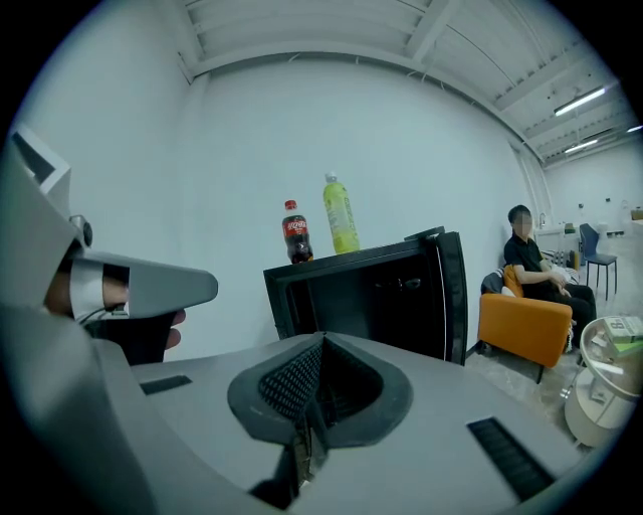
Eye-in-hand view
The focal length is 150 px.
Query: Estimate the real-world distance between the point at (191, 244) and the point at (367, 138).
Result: 109.9cm
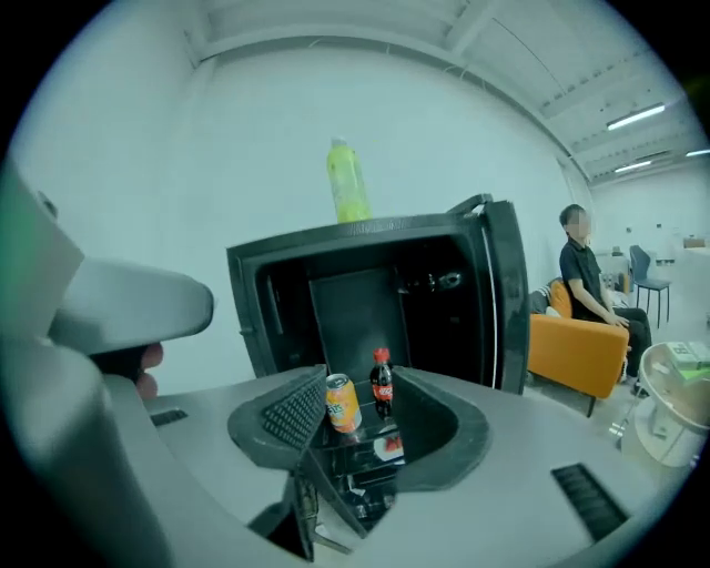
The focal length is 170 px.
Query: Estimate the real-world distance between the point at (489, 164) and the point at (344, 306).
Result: 125.4cm
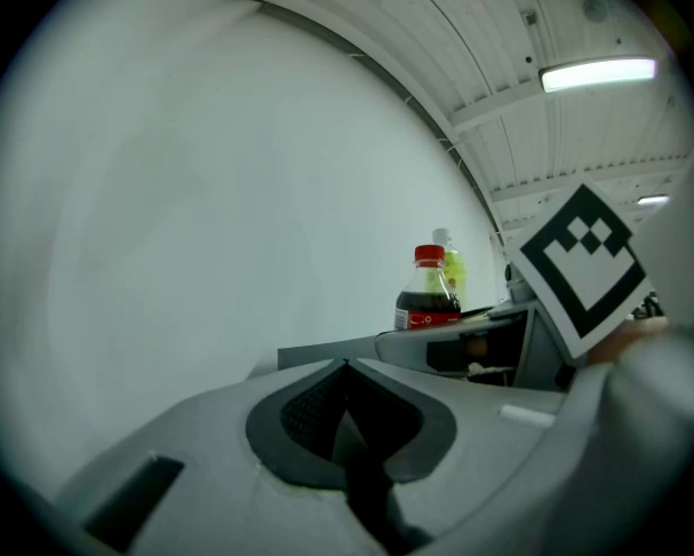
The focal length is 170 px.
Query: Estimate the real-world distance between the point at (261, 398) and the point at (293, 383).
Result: 1.8cm
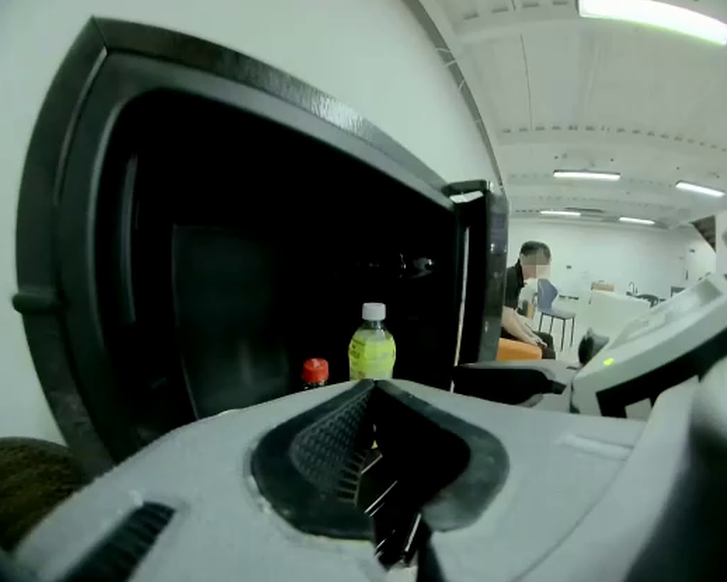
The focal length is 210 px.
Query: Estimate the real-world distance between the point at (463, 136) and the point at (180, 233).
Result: 225.9cm
